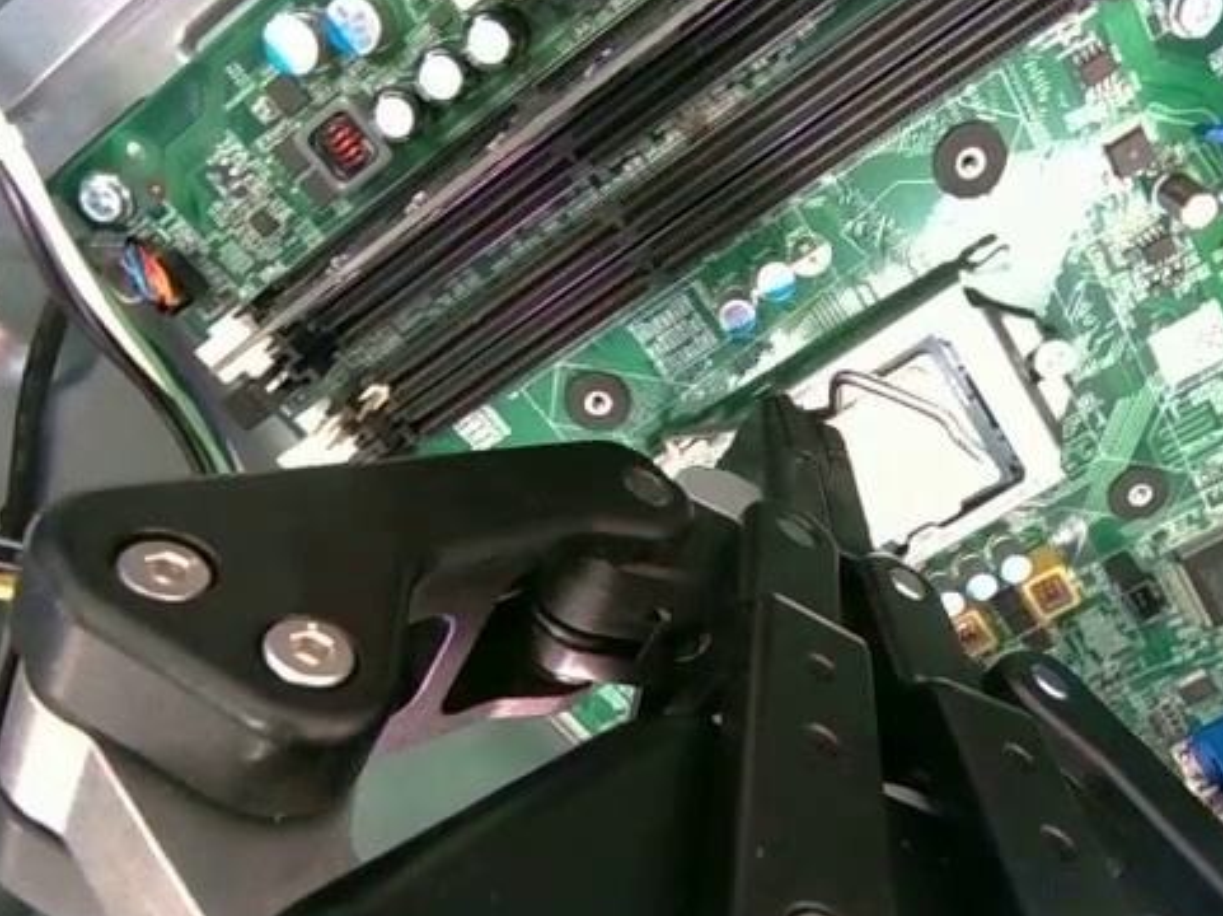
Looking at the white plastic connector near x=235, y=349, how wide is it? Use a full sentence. The width of the white plastic connector near x=235, y=349 is 1.0cm.
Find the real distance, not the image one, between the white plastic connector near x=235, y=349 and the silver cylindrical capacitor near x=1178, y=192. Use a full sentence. As the crow flies, the white plastic connector near x=235, y=349 to the silver cylindrical capacitor near x=1178, y=192 is 14.7cm.
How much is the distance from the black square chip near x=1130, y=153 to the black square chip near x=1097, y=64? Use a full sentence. The distance separating the black square chip near x=1130, y=153 and the black square chip near x=1097, y=64 is roughly 1.5cm.
